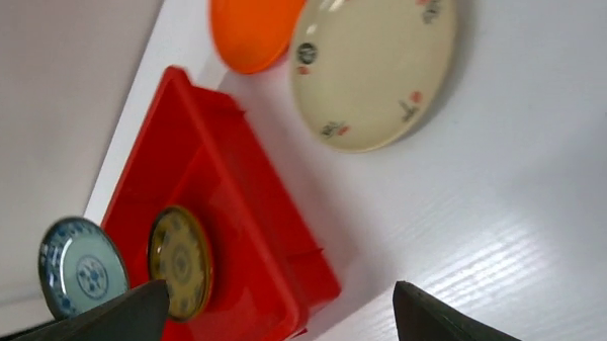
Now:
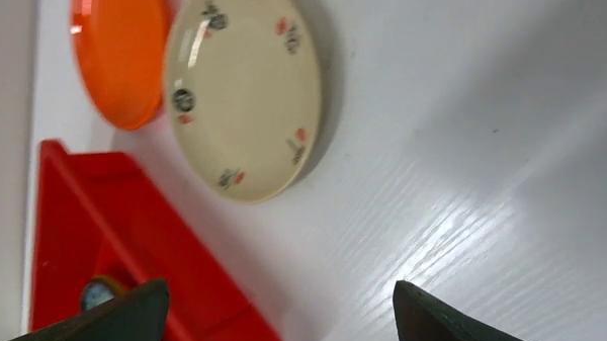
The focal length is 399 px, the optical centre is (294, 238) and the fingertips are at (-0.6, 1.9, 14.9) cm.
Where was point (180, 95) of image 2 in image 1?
[305, 48]
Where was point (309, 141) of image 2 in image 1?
[422, 104]
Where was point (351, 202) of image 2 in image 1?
[448, 165]
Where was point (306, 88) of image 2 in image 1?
[432, 56]
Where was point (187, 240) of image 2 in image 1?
[275, 182]
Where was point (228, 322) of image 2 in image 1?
[300, 258]
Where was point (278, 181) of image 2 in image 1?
[382, 136]
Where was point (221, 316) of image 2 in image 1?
[295, 251]
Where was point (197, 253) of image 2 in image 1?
[282, 195]
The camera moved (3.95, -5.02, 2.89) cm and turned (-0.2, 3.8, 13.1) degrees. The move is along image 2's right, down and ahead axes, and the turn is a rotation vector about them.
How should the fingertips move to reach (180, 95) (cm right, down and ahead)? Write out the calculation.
In image 1: (305, 48)
Lens distortion: small
Without the rotation = (305, 48) rotated by (0.2, -3.8, -13.1) degrees = (235, 51)
Parallax in x = 235 - 180 = 55 px
Pixels from centre = 235 - 294 = -59 px
Depth = (focal length × move right - pixels from centre × move ahead) / parallax = (399 × 3.95 - (-59) × 2.89) / 55 = (1576.05 - (-170.51)) / 55 = 1746.56 / 55 = 31.8 cm
Right of the camera = (x - centre x) × depth / focal length = (180 - 294) × 31.8 / 399 = -9.1 cm
Down from the camera = (y - centre y) × depth / focal length = (95 - 238) × 31.8 / 399 = -11.4 cm
Offset = (right, down, depth) - fingertips = (-9.1, -11.4, 31.8) - (-0.6, 1.9, 14.9) = (-8.5, -13.3, 16.9) cm
Is that point where the fingertips would close? no
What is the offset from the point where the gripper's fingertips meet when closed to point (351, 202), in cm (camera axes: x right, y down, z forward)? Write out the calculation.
In image 1: (448, 165)
Lens distortion: small
Without the rotation = (448, 165) rotated by (0.2, -3.8, -13.1) degrees = (399, 136)
Parallax in y = 136 - 202 = -66 px
Pixels from centre = 136 - 238 = -102 px
Depth = (focal length × move down - pixels from centre × move ahead) / parallax = (399 × (-5.02) - (-102) × 2.89) / (-66) = (-2002.98 - (-294.78)) / (-66) = -1708.2 / (-66) = 25.9 cm
Right of the camera = (x - centre x) × depth / focal length = (351 - 294) × 25.9 / 399 = 3.7 cm
Down from the camera = (y - centre y) × depth / focal length = (202 - 238) × 25.9 / 399 = -2.3 cm
Offset = (right, down, depth) - fingertips = (3.7, -2.3, 25.9) - (-0.6, 1.9, 14.9) = (4.3, -4.2, 11.0) cm
Is that point where the fingertips would close? no
